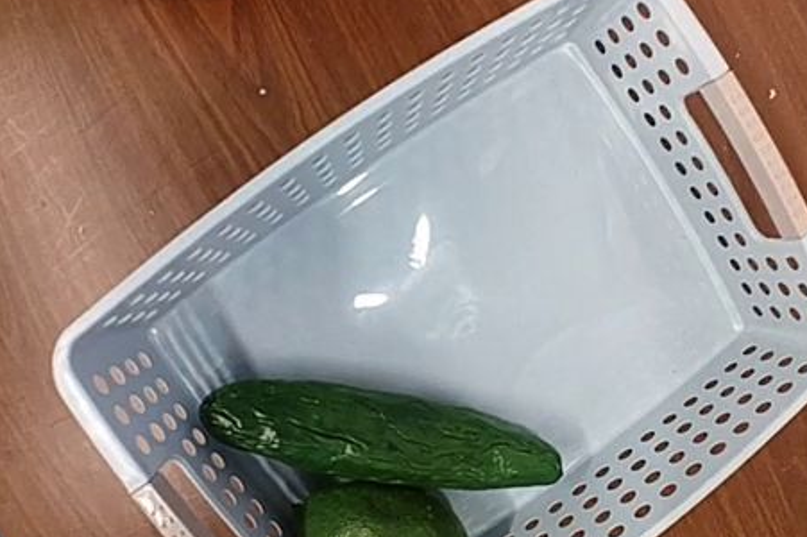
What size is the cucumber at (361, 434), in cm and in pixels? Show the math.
Real span: about 16.7 cm
Endpoints: (201, 408), (561, 468)
Apparent span = sqrt((561 - 201)^2 + (468 - 408)^2) = 365 px
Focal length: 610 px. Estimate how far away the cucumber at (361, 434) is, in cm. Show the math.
Distance from the camera = focal length * real span / apparent span = 610 * 16.7 / 365 = 27.9 cm
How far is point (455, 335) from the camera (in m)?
0.299
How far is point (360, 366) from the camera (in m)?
0.295
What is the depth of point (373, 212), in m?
0.291
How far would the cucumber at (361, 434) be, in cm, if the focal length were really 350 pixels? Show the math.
Distance from the camera = focal length * real span / apparent span = 350 * 16.7 / 365 = 16.0 cm
